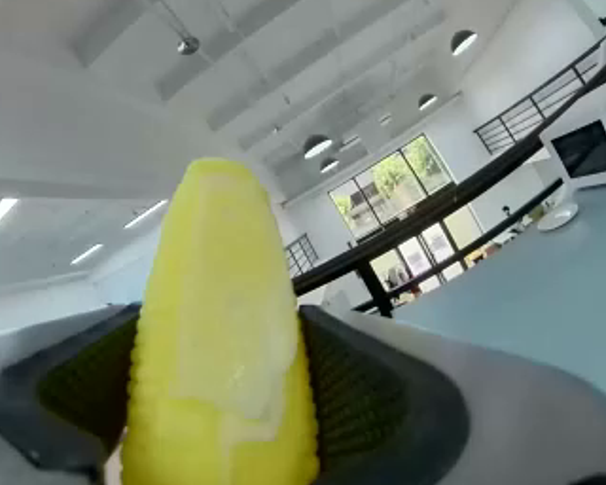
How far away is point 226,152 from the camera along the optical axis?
5.037 m

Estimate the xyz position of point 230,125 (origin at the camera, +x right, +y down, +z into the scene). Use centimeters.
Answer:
(-125.1, -204.0, 464.8)

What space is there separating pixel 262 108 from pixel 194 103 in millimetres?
1430

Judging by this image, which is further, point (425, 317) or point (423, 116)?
point (423, 116)

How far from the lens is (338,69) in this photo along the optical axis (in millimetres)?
4913

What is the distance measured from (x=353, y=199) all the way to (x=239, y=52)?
5.155 m

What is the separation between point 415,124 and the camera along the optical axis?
271.11 inches

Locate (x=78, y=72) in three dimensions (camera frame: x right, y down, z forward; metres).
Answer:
(-2.038, -1.482, 1.768)

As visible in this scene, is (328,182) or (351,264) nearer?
(351,264)

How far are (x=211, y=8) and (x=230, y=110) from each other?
2.183 meters

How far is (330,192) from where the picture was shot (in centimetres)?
769.7

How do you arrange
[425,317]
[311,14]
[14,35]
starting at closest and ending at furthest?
[425,317] < [14,35] < [311,14]

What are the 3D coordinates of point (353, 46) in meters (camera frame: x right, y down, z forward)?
(1.069, -3.368, 4.377)

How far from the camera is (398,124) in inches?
270.33

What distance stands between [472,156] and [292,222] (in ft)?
16.660

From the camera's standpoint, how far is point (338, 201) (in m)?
7.707

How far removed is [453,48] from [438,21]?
175.1cm

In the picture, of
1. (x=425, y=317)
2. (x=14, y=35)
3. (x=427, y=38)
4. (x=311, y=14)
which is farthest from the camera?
(x=427, y=38)

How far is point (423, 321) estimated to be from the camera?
2.993 feet

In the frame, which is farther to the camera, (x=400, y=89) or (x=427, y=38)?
(x=400, y=89)

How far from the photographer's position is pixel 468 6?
168.26 inches

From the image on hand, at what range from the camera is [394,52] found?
5040 millimetres

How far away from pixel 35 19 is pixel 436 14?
684.8 centimetres
